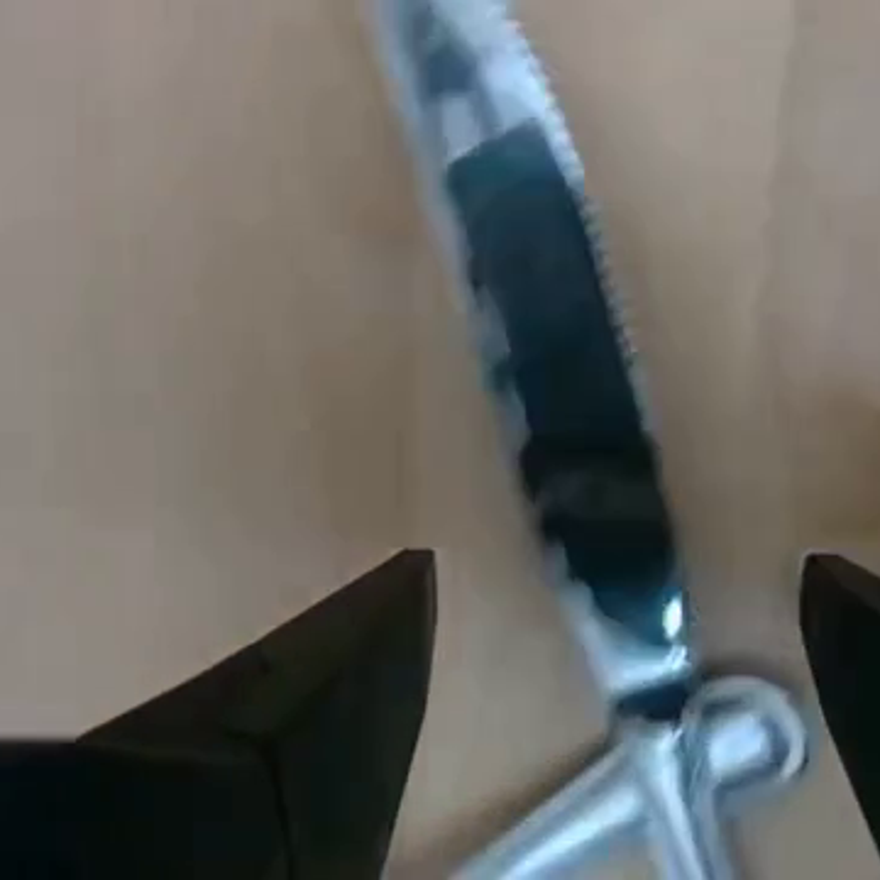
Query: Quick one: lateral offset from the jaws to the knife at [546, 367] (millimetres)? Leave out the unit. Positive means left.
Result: +10
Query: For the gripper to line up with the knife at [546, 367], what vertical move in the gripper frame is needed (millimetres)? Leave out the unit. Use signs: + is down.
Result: -28
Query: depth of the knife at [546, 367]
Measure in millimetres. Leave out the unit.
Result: 106
